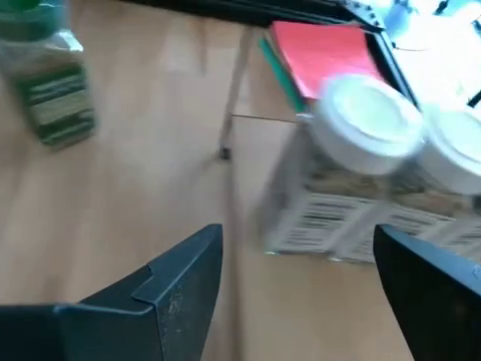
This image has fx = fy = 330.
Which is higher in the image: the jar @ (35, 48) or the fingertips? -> The jar @ (35, 48)
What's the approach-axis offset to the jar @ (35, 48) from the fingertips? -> 10.2 cm
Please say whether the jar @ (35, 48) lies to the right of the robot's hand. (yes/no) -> No
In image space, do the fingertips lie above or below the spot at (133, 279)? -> Above
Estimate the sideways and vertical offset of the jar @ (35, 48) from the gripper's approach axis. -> Left: 14.4 cm; up: 6.3 cm
